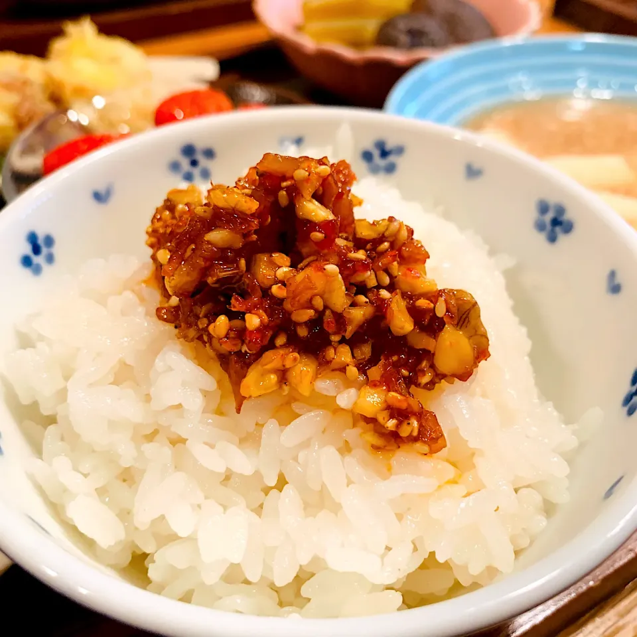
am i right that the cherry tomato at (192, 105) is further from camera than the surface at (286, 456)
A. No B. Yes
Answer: B
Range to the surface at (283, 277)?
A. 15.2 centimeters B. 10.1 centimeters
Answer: A
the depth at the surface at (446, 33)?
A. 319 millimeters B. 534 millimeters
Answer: A
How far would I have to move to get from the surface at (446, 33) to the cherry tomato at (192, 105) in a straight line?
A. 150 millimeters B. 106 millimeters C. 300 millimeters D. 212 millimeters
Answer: B
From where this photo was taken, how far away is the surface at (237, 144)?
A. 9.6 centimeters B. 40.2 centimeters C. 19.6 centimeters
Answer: C
